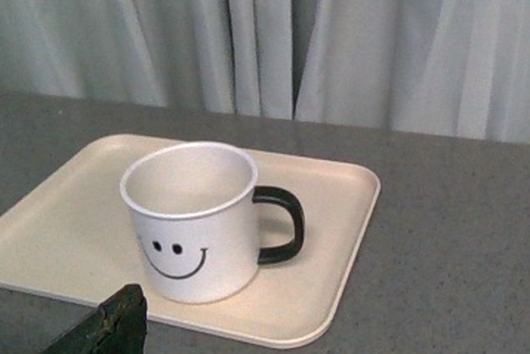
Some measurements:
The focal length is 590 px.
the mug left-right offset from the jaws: left 13.1 centimetres
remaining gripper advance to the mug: 32.1 centimetres
